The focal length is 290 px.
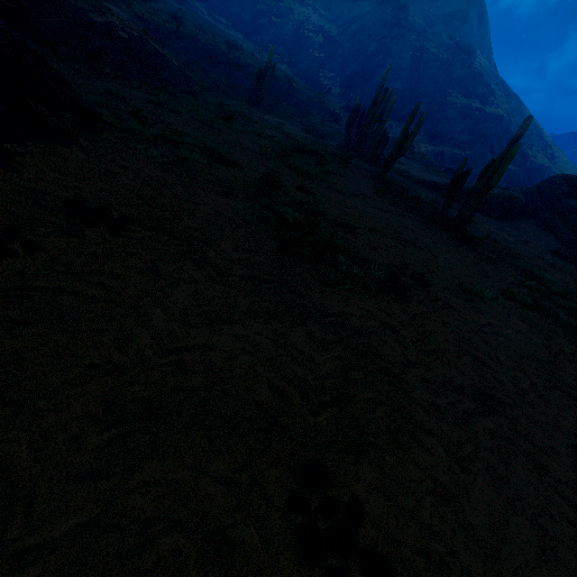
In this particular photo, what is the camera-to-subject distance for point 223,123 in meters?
13.2

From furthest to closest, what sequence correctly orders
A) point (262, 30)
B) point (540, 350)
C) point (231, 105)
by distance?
point (262, 30) → point (231, 105) → point (540, 350)

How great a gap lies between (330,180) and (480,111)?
50393 mm

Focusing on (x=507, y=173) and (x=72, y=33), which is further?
(x=507, y=173)

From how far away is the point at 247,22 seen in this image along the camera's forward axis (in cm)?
4784

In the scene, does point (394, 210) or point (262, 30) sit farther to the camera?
point (262, 30)

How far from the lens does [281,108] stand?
94.7 feet

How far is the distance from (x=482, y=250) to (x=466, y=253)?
52.4 inches

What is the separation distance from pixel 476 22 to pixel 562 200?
85730mm

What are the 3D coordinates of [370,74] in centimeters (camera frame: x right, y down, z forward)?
(1327, -3481, 4691)

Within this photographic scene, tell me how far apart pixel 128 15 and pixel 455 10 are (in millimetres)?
67026

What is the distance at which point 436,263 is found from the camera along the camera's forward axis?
6988mm

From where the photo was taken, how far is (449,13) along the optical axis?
56938mm

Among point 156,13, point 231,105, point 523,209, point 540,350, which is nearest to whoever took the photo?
point 540,350

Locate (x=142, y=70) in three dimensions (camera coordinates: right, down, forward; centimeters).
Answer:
(-729, -1090, 1444)

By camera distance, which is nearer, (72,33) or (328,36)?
(72,33)

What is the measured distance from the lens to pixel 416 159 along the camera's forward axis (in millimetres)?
30875

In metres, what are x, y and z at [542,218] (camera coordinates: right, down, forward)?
(15.60, -4.30, 17.73)

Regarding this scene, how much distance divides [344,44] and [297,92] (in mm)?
29727

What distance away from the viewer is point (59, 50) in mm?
12047

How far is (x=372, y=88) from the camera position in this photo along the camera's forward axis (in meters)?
45.9

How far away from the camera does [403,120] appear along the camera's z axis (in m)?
44.7

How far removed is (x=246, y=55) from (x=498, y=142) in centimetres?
3925
